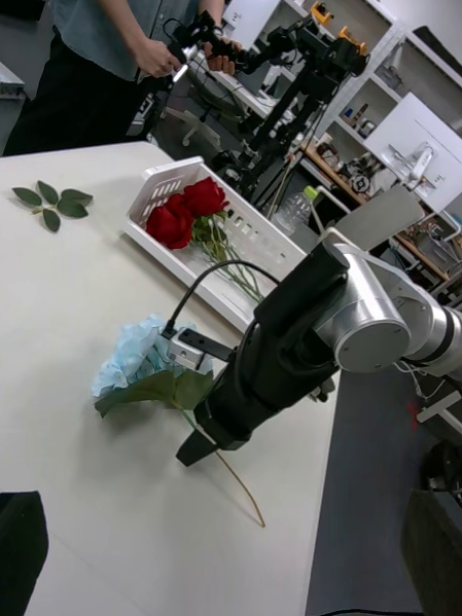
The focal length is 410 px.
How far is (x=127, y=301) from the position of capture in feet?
2.000

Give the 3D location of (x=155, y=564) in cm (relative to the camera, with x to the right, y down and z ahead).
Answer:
(-7.3, 24.8, 38.8)

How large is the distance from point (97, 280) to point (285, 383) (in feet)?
1.170

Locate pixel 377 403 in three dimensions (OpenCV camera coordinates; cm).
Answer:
(89.0, 58.5, 247.0)

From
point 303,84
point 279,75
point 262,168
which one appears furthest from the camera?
point 279,75

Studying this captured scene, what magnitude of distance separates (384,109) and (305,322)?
5437 mm

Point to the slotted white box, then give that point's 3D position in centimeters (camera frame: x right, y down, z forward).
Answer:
(251, 244), at (4.6, -14.3, 90.1)

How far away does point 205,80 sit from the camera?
10.604ft

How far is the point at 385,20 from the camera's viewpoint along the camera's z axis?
4475mm

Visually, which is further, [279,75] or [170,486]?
[279,75]

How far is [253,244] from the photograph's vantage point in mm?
901

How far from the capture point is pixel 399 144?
272.6 centimetres

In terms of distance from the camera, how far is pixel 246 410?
0.403 metres

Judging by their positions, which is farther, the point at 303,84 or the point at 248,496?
the point at 303,84

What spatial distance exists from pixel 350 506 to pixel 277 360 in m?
1.655

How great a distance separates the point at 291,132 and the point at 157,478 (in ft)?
3.040

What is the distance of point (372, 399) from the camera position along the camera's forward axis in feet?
8.090

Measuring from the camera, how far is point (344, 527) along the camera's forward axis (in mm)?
1631
